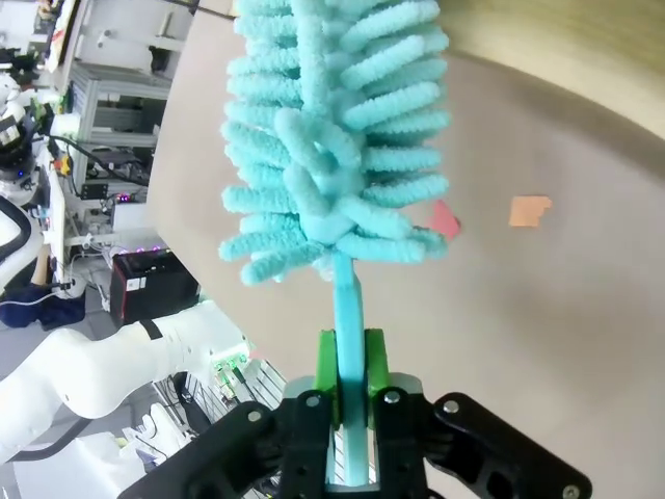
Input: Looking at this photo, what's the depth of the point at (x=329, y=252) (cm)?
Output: Its depth is about 12.4cm.
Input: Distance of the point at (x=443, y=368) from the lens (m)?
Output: Its depth is about 0.332m.
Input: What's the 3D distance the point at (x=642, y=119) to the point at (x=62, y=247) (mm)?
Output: About 2271mm, straight-line.
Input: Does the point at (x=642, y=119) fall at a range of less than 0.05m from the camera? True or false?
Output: false
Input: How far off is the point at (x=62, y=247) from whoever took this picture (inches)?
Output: It's 66.8in away.
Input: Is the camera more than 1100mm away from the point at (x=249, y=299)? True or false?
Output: false
